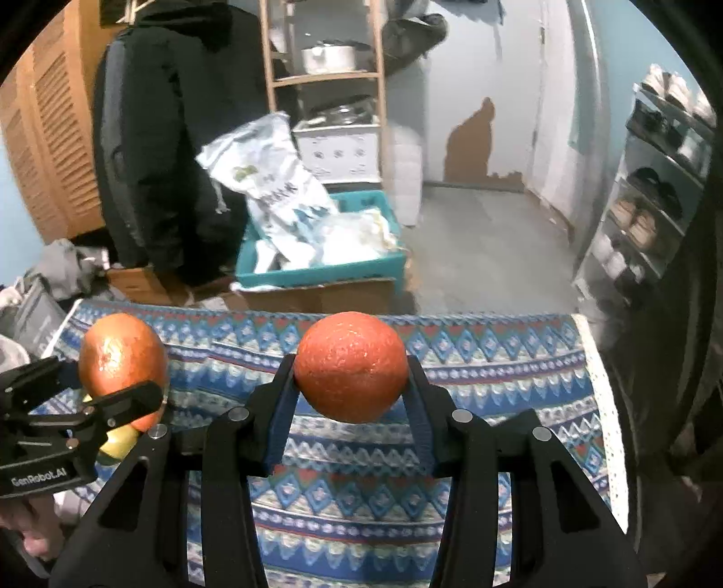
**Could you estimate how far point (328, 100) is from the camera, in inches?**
~32.8 inches

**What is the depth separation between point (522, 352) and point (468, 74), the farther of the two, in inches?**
~27.0 inches

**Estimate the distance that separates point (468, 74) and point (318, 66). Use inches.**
~40.1 inches

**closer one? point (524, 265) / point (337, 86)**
point (337, 86)

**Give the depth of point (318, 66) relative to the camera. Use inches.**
~22.0 inches

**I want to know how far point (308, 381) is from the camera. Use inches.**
~4.0 inches

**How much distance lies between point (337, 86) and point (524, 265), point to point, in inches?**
~40.8 inches

